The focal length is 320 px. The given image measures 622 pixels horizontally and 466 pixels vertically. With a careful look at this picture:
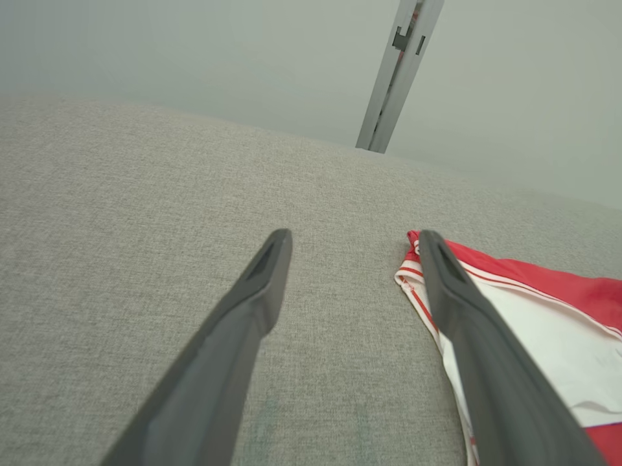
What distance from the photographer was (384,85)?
25.15 inches

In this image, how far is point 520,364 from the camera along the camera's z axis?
0.191ft

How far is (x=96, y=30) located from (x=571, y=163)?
1.122 metres

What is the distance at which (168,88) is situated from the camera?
0.639 meters

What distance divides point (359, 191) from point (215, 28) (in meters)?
0.472

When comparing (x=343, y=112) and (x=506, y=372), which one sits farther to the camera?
(x=343, y=112)

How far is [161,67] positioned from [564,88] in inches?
34.09

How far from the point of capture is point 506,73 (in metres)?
0.618

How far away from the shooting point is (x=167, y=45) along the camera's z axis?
1.933 ft

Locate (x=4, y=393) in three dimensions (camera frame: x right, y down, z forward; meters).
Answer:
(-0.134, 0.070, 0.145)

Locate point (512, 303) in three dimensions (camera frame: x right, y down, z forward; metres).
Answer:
(0.154, 0.055, 0.224)

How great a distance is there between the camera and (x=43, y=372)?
15.4cm

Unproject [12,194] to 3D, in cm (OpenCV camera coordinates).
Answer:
(-20.6, -2.7, 23.1)

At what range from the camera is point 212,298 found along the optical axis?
0.197m

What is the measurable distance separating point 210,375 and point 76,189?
24.2cm

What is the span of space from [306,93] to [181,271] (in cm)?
54.7

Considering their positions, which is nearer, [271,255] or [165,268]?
[271,255]

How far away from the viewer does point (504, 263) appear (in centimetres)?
25.7

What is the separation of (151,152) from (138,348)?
19.5 centimetres

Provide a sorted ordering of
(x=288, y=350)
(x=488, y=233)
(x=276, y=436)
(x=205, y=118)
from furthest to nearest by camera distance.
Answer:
1. (x=205, y=118)
2. (x=488, y=233)
3. (x=288, y=350)
4. (x=276, y=436)

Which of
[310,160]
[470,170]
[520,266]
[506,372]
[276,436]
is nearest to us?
[506,372]

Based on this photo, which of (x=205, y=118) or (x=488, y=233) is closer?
(x=488, y=233)

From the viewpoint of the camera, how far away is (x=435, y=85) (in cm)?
63.7
